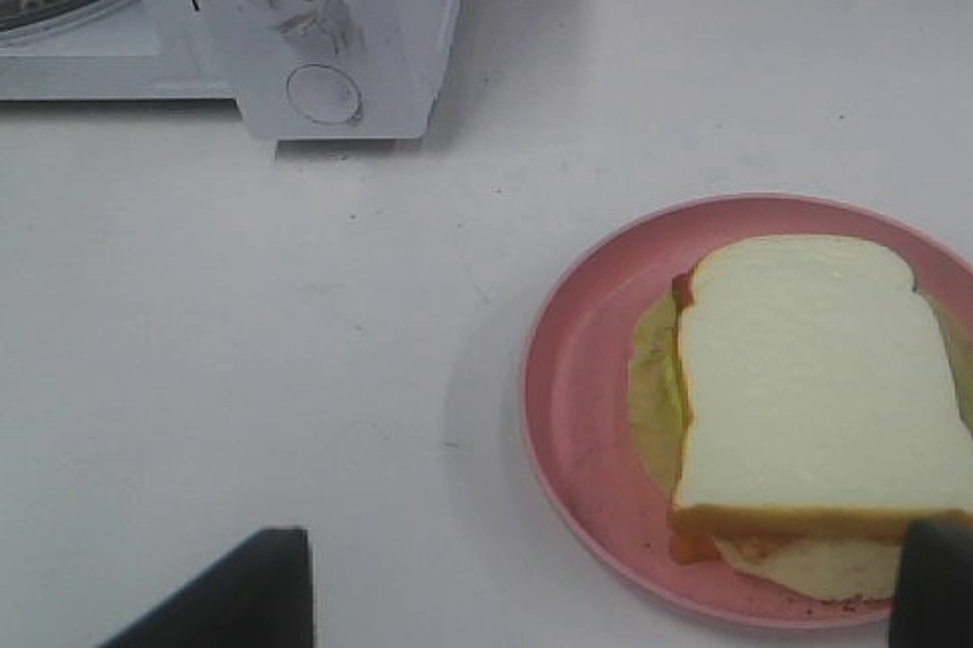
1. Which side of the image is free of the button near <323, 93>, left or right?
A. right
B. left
A
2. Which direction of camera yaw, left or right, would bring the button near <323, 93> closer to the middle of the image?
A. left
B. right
A
